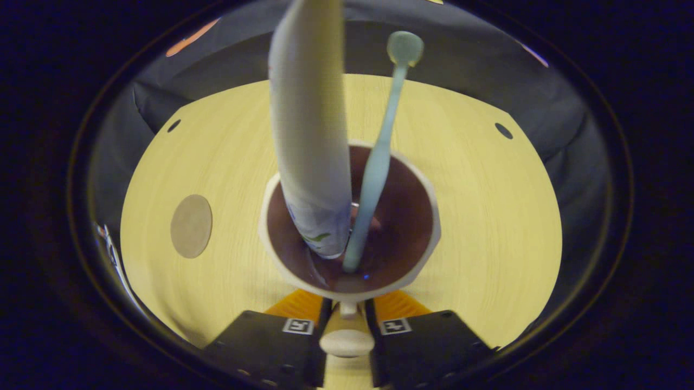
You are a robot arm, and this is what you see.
> Relative to the surface at [267, 150], how far back does the surface at [424, 79] sit (mm)? Digits only.
84
> If I drew a straight line from the surface at [321, 308] to the surface at [218, 284], how long would it be (mm)? Digits only.
138
> Measure the straight-line distance from the surface at [267, 150] to the surface at [374, 268]. Use mm. Digits only.
187
> Identify whichever of the surface at [374, 268] and the surface at [249, 220] lies farther from the camera.
surface at [249, 220]
> Camera-to-surface at [218, 284] range (mm)? Digits only.
129
